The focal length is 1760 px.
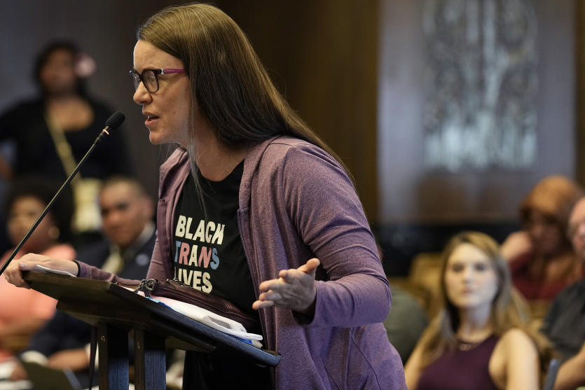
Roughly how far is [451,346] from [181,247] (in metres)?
2.49

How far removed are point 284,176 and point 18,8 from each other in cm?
909

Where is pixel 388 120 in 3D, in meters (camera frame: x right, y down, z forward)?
(0.57, -0.44, 10.47)

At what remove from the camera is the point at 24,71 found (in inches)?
475

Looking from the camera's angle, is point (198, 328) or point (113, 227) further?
point (113, 227)

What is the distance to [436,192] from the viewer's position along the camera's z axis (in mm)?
10899

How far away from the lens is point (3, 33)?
39.4ft

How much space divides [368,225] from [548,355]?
2.45 m

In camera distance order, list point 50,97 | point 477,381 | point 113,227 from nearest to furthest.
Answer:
point 477,381 < point 113,227 < point 50,97

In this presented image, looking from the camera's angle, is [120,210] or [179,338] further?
[120,210]

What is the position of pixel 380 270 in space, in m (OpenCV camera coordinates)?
(0.16, 0.14, 3.16)

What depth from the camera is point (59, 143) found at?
10459 millimetres

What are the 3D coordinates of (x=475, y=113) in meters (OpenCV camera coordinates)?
(1.15, -0.52, 11.05)

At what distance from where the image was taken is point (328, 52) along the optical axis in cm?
1104

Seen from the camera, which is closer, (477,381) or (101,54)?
(477,381)

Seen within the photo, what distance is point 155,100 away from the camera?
345 centimetres

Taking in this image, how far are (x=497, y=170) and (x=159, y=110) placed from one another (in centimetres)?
789

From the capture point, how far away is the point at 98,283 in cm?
283

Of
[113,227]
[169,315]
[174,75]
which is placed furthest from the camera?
[113,227]

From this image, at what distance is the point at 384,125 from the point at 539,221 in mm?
2347

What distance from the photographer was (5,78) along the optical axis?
12.0 m

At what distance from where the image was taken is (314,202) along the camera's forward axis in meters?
3.20

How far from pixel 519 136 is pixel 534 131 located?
119 millimetres
